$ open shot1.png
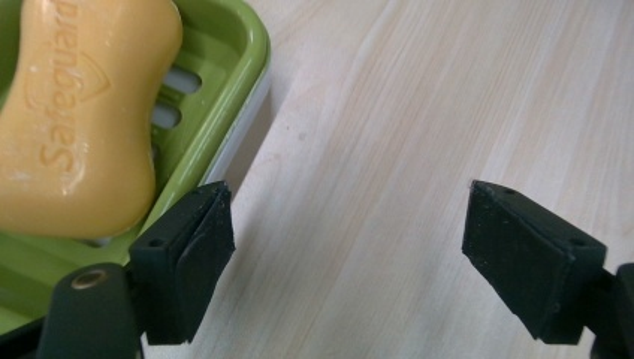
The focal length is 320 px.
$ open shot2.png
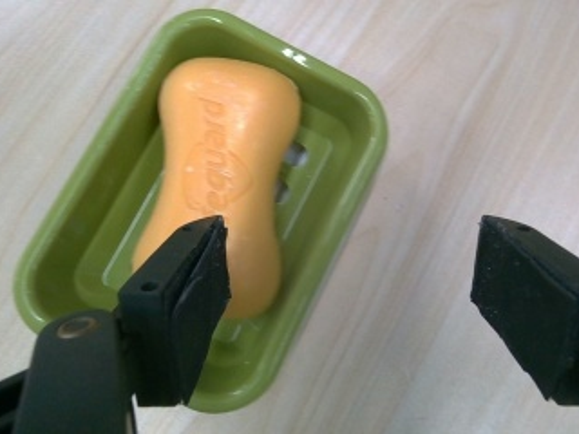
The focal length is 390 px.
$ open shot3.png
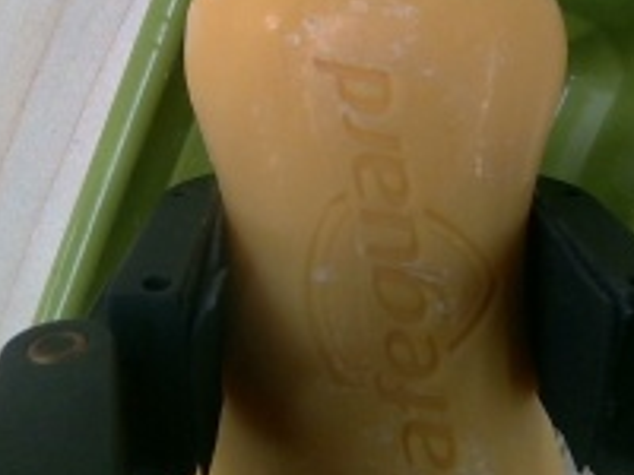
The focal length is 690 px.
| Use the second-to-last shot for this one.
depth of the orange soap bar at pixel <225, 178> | 129 mm |
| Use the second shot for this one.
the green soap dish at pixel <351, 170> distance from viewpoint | 143 mm |
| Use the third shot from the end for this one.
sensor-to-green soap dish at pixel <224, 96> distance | 110 mm |
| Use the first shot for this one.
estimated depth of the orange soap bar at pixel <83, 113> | 96 mm |
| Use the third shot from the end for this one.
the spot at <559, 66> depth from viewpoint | 174 mm |
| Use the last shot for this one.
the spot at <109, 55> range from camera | 139 mm |
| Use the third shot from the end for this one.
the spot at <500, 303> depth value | 143 mm |
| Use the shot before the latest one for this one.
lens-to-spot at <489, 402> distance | 168 mm |
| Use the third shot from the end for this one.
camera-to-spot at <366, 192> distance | 146 mm |
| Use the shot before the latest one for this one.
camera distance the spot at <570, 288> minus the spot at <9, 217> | -100 mm |
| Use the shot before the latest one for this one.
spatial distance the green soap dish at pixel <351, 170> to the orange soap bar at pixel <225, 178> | 46 mm |
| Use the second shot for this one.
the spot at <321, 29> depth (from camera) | 181 mm |
